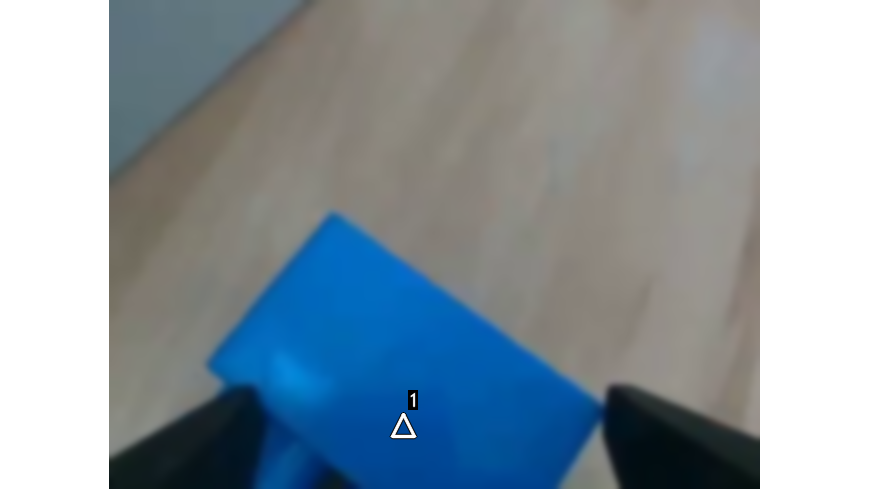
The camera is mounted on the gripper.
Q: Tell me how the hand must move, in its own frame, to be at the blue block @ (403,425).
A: 4 mm left, 2 mm down and 3 mm back
